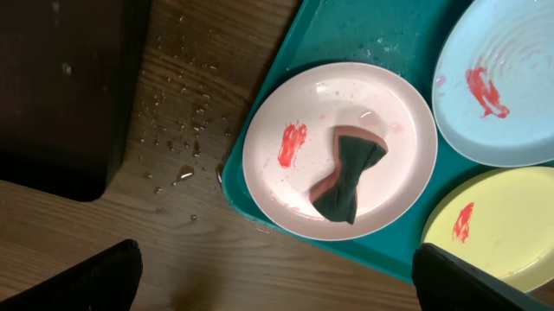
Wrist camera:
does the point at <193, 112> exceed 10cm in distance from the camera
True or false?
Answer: True.
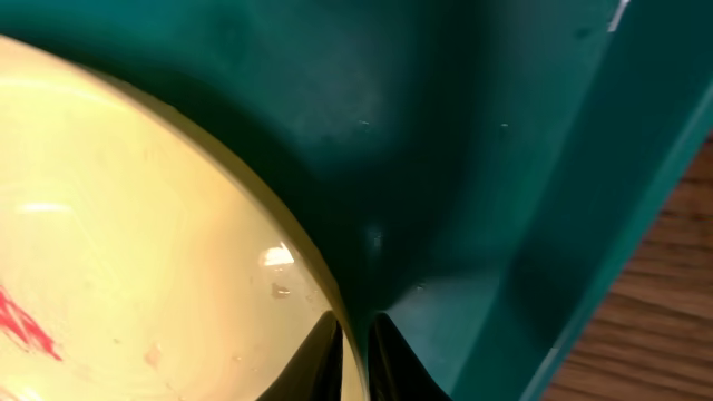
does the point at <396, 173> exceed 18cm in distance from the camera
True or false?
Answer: False.
